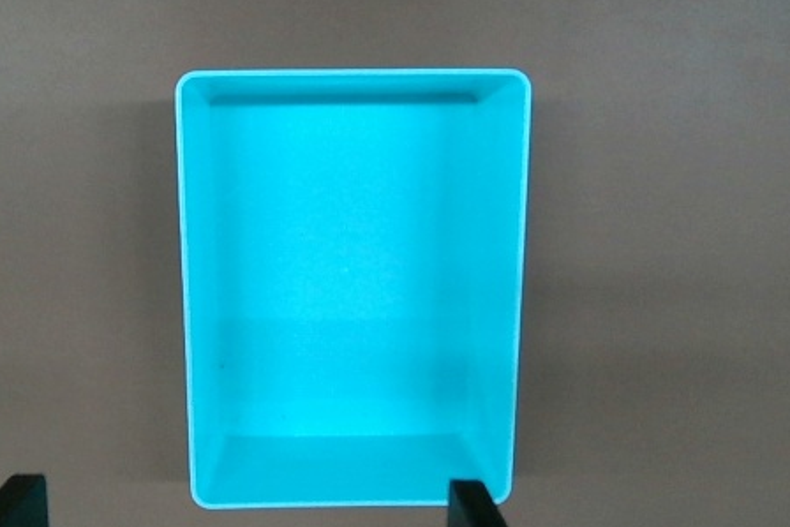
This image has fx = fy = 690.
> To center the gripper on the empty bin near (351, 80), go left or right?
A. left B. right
B
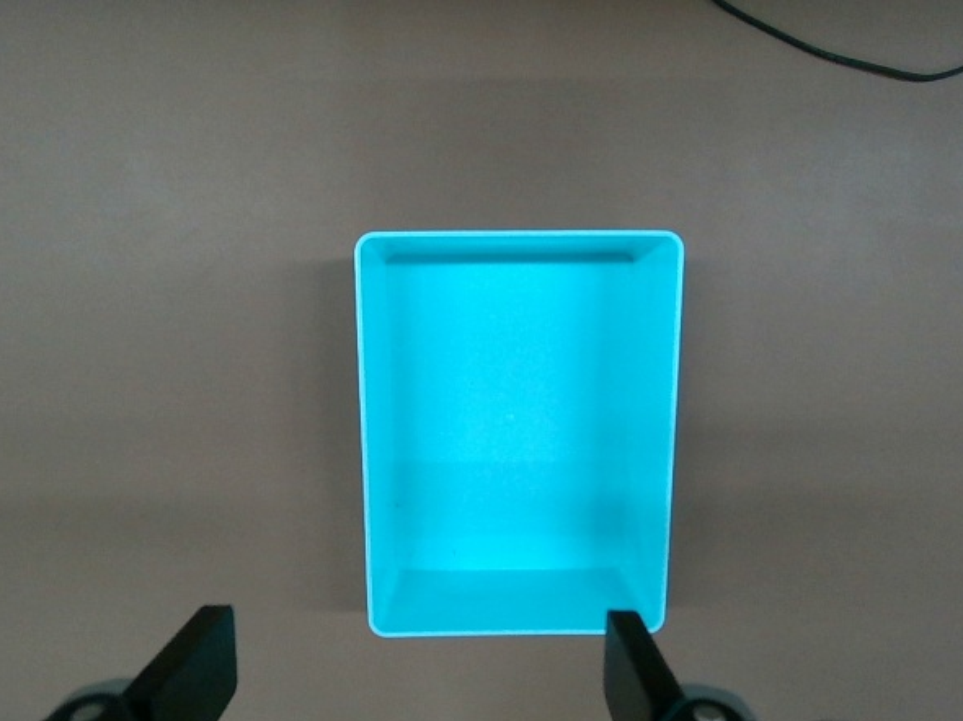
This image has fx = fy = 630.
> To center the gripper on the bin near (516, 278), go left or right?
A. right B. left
A
